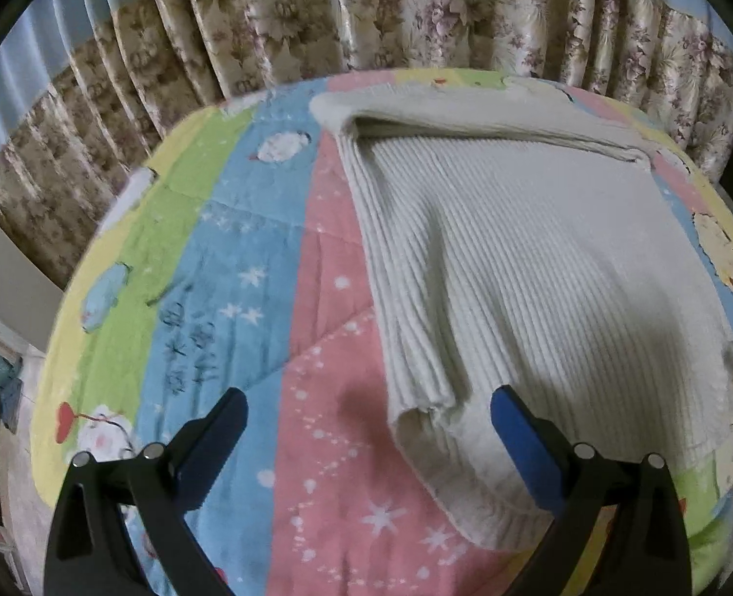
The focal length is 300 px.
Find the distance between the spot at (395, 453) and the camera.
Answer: 12.5 centimetres
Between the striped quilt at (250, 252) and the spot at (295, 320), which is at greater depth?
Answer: the striped quilt at (250, 252)
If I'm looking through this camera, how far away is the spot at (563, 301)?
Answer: 14.8 centimetres
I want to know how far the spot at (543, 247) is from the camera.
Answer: 17.2 centimetres
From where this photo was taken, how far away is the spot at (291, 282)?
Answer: 18.9 centimetres
